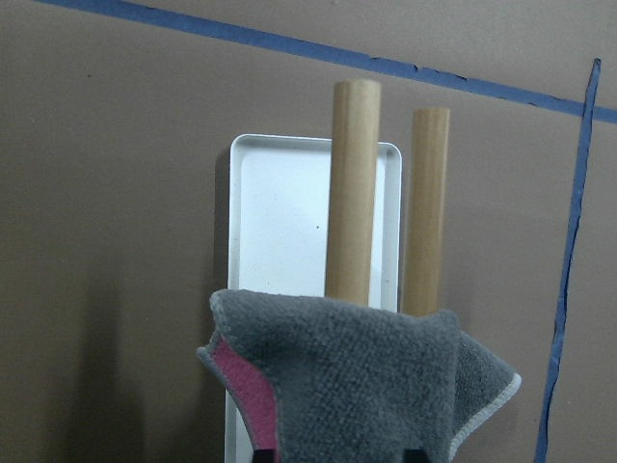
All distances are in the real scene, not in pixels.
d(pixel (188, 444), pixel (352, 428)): 17 cm
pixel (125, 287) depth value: 26 cm
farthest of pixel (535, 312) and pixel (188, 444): pixel (535, 312)
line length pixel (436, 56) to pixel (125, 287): 24 cm
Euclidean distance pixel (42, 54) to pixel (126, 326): 16 cm
